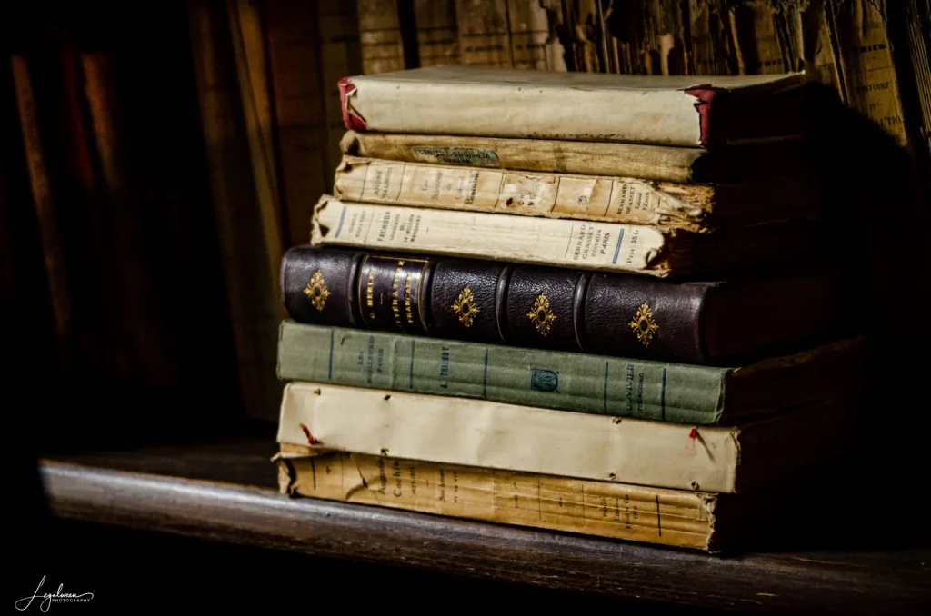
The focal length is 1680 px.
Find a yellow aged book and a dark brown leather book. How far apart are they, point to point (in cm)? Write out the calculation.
Yellow aged book: pixel (572, 193), depth ≈ 65.9 cm
Dark brown leather book: pixel (560, 306), depth ≈ 65.2 cm
Difference across the image ≈ 4.4 cm
Depth difference = 65.9 − 65.2 = 0.7 cm
Distance = √(difference across the image² + depth difference²) = √(4.4² + 0.7²) = 4.5 cm
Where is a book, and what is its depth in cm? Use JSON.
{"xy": [566, 376], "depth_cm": 65.8}
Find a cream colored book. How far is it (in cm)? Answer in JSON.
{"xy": [561, 438], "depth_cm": 66.1}
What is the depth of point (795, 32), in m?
0.700
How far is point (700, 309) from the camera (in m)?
0.622
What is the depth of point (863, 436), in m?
0.704
